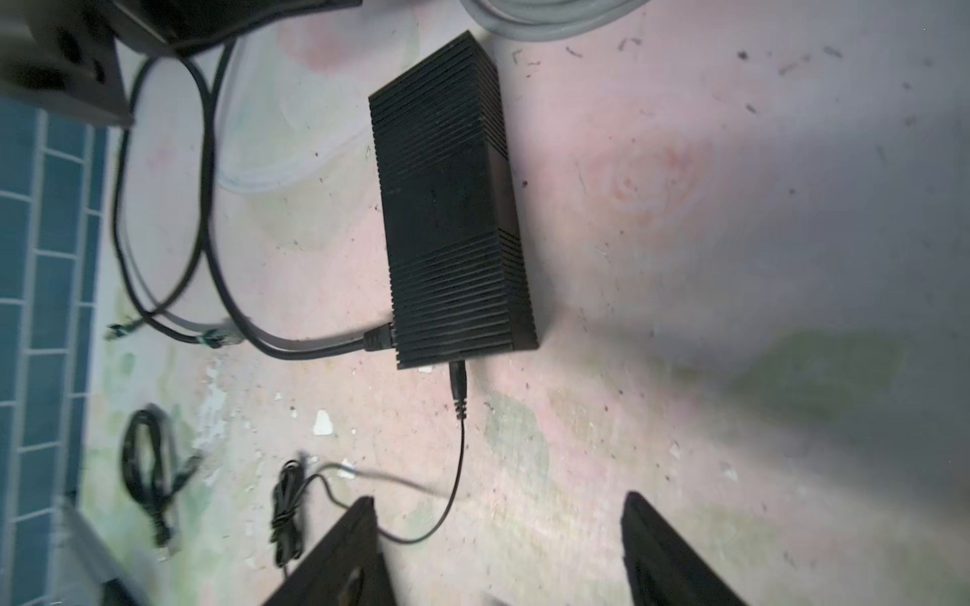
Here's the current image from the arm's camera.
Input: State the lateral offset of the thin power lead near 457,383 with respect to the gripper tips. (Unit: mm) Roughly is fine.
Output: left 15 millimeters
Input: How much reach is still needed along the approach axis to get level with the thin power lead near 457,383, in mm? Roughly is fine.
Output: 73 millimeters
